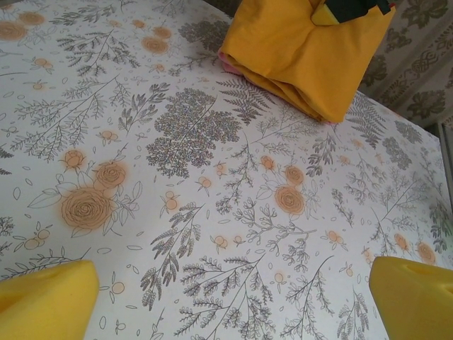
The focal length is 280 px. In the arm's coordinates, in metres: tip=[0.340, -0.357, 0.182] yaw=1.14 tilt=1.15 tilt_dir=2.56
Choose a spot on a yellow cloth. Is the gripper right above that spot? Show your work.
Yellow cloth: at (312, 65)
Where the gripper would land: (170, 336)
Offset right in the picture: about 0.154 m
Offset up in the picture: about 0.334 m
Picture right, in the arm's axes = (cos(yaw), sin(yaw)) = (cos(1.14), sin(1.14)) = (0.418, 0.909)
Picture up, in the arm's axes = (-sin(yaw), cos(yaw)) = (-0.909, 0.418)
Move = offset right * picture right + offset up * picture up = 0.154 * (0.418, 0.909) + 0.334 * (-0.909, 0.418) = (-0.239, 0.280) m
Target = tip + move = (0.340, -0.357) + (-0.239, 0.280) = (0.101, -0.077) m
Length of the move = sqrt((-0.239)^2 + 0.280^2) = 0.368 m
Lined up (within 0.02 m)? 0.368 >= 0.02, so no
